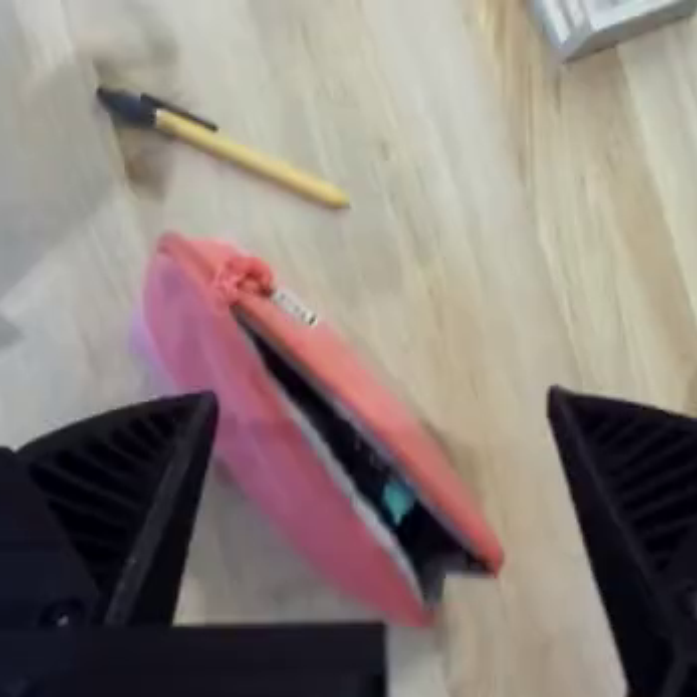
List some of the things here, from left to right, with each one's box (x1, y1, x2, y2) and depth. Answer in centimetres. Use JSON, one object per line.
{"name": "yellow pen", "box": [98, 88, 350, 209], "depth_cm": 39.5}
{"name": "pink pencil case", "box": [143, 233, 504, 625], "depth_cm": 33.0}

